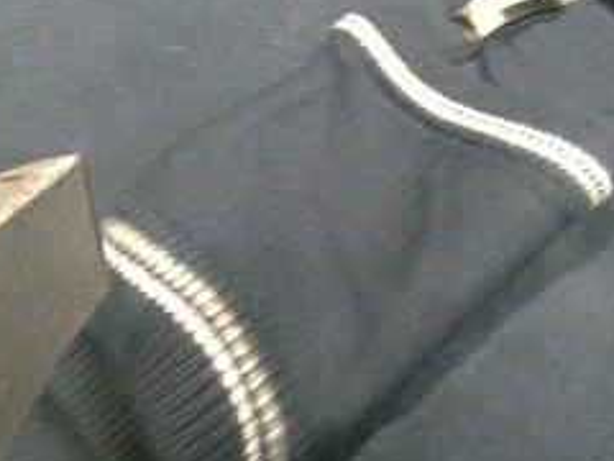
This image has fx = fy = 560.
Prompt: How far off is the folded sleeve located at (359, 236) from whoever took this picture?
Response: roughly 152 millimeters

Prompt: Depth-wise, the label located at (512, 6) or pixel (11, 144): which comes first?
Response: pixel (11, 144)

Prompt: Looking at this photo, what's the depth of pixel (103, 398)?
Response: roughly 118 millimeters

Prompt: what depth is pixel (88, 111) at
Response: roughly 163 millimeters

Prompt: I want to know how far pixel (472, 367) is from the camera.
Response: roughly 135 millimeters

